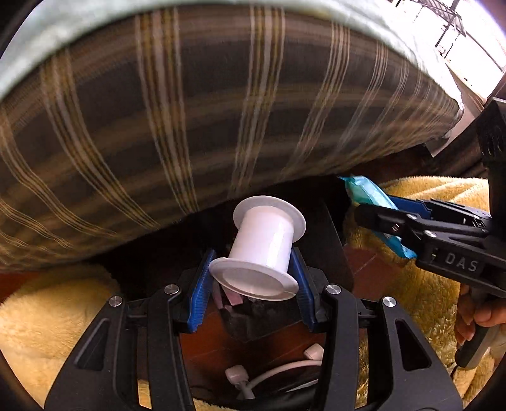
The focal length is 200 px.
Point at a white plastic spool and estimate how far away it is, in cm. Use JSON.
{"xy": [255, 267], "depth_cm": 8.2}
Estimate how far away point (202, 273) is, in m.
0.09
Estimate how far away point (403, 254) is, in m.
0.11
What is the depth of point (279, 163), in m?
0.13
